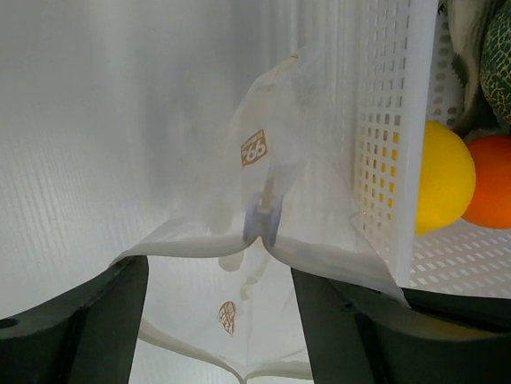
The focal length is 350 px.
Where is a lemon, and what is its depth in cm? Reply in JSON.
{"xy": [449, 169], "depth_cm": 24.2}
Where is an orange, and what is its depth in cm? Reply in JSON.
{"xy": [490, 207], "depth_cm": 26.7}
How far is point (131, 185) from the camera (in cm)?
25.2
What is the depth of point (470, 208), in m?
0.280
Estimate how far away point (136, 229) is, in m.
0.263
